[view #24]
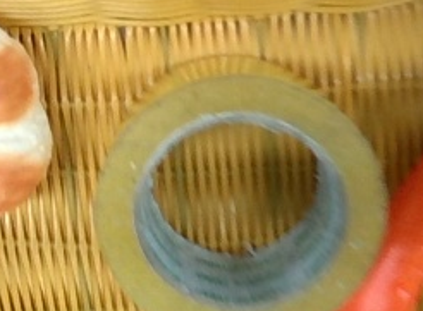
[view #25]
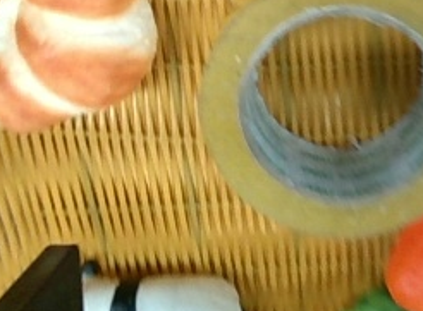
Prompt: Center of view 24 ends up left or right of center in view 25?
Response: Right.

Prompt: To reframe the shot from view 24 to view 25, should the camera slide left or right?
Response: Left.

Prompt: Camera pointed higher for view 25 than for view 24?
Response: No.

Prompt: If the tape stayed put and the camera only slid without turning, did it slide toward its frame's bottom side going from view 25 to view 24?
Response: No.

